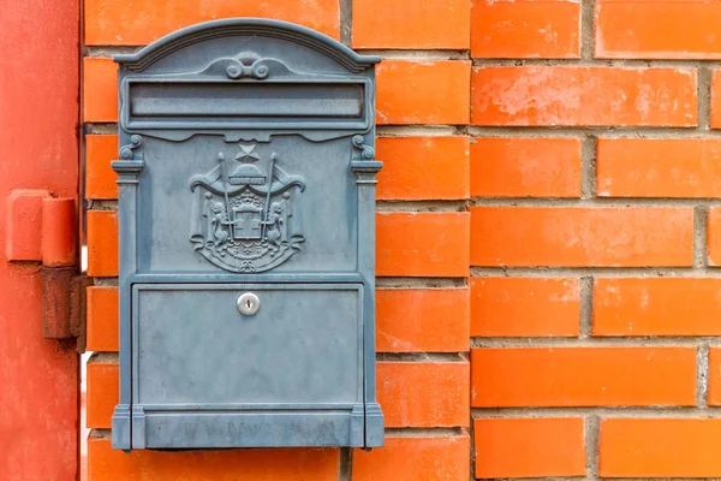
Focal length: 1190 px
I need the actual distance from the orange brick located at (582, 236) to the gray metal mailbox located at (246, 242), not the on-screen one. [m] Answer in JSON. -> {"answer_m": 0.397}
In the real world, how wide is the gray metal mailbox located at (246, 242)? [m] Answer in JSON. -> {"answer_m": 0.243}
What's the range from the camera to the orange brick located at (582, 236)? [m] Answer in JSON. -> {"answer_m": 1.319}
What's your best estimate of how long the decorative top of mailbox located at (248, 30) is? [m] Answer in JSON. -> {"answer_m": 0.254}
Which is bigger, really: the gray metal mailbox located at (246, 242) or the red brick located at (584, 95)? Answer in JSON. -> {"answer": "gray metal mailbox"}
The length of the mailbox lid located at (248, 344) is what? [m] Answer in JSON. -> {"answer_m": 0.218}
